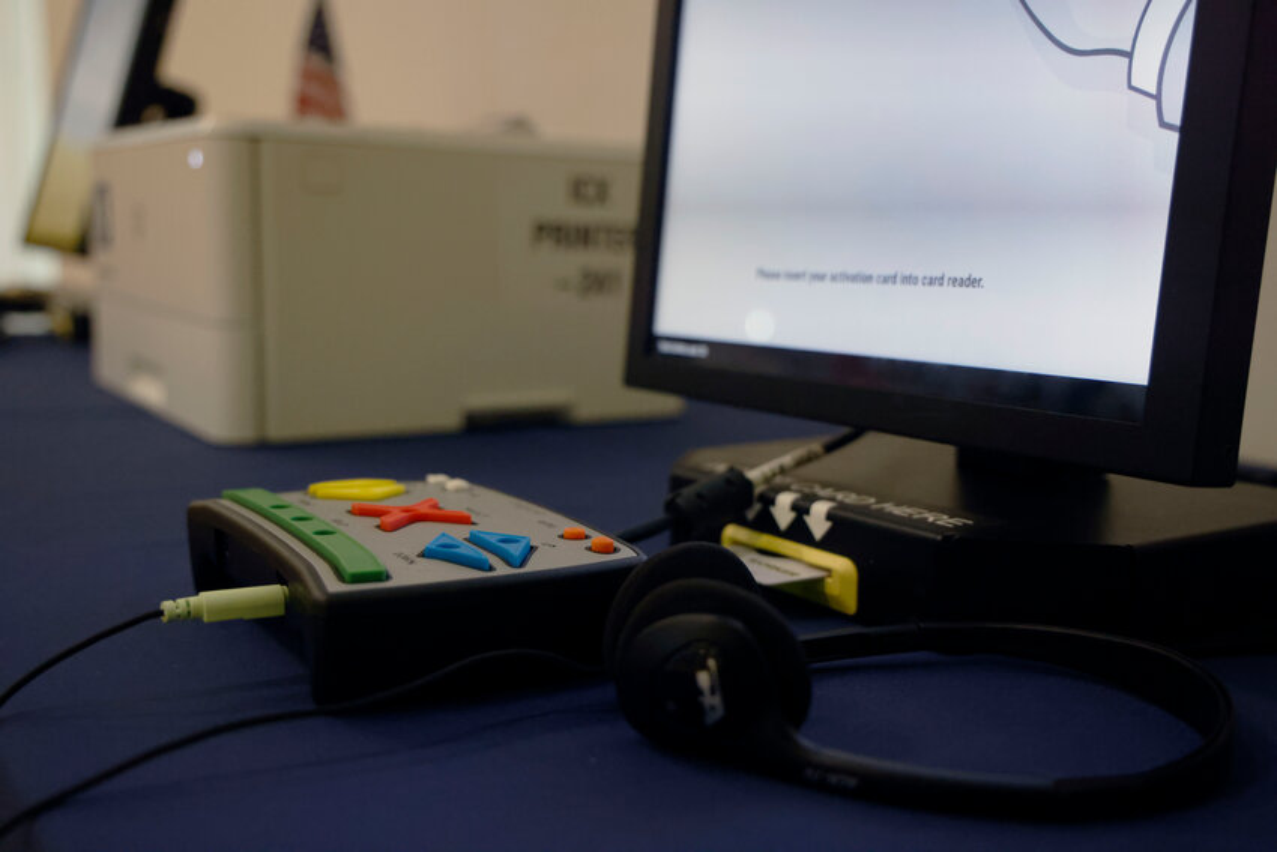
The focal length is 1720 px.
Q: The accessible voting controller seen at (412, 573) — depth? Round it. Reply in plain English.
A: It's about 52 centimetres away.
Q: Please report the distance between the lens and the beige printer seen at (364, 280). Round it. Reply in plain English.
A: Roughly 101 centimetres.
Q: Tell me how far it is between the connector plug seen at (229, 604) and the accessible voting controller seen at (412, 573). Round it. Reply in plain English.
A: Somewhere around 6 centimetres.
